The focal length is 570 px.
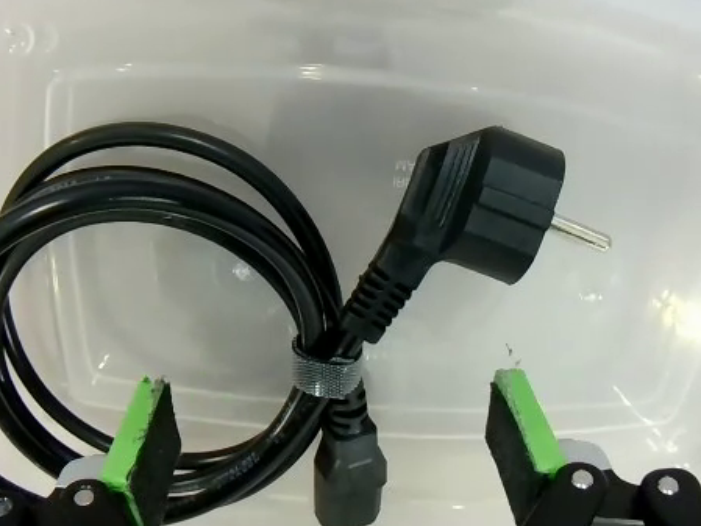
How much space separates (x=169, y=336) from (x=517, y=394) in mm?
109

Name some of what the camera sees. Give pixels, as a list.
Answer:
- coiled black power cable [149, 309]

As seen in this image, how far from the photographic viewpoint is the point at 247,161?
14.8 cm

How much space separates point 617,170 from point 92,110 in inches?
6.31

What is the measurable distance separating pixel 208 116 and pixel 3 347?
0.098 meters

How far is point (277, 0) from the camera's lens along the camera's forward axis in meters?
0.140

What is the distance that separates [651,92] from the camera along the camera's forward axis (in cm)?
15.4

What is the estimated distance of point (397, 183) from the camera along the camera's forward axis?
0.163 meters

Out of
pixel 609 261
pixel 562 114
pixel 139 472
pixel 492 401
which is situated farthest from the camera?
pixel 609 261

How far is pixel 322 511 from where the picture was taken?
0.175 m

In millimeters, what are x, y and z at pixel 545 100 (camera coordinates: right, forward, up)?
(57, 153, 47)

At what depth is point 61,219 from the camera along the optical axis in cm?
12.8

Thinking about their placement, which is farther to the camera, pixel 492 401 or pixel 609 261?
pixel 609 261

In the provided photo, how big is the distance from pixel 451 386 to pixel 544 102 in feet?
0.331

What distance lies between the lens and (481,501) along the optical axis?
0.227 metres

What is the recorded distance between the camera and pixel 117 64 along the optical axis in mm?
142

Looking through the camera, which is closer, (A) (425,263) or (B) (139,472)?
(B) (139,472)

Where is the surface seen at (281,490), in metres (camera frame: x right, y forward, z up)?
(-0.027, 0.217, -0.093)
